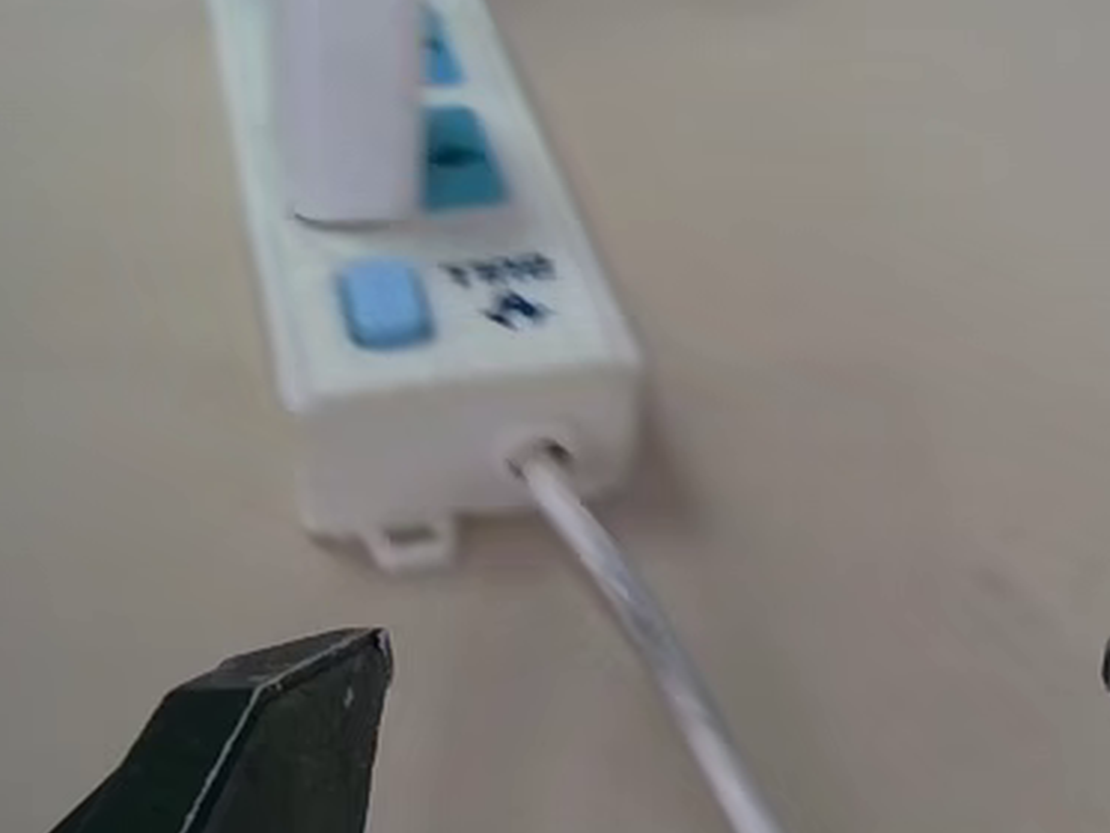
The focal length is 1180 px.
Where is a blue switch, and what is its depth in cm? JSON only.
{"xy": [382, 293], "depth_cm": 20.1}
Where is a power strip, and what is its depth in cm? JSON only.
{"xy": [447, 343], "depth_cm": 20.1}
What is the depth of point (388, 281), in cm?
20.3
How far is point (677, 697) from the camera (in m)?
0.190
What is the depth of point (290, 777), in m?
0.077
